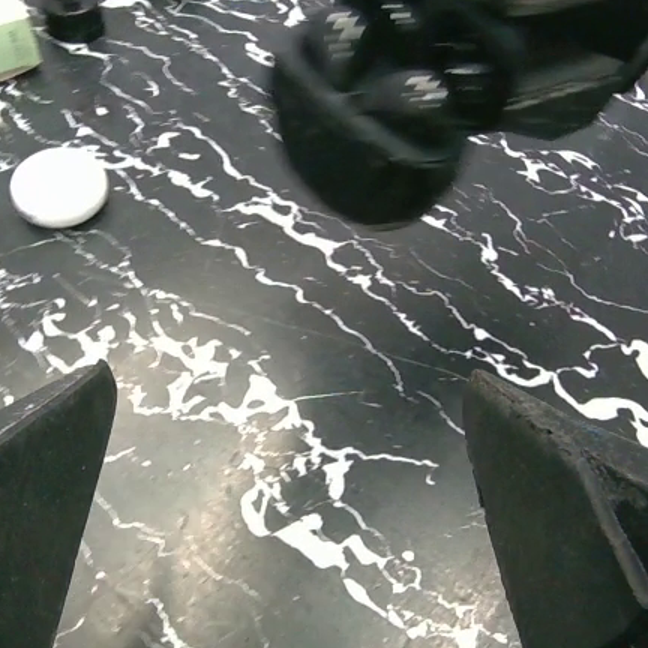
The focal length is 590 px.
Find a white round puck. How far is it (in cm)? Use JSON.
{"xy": [60, 186], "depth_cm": 31.5}
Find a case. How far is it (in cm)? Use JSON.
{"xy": [401, 113], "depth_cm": 10.8}
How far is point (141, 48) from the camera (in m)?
0.408
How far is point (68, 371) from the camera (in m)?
0.277
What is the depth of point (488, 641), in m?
0.235
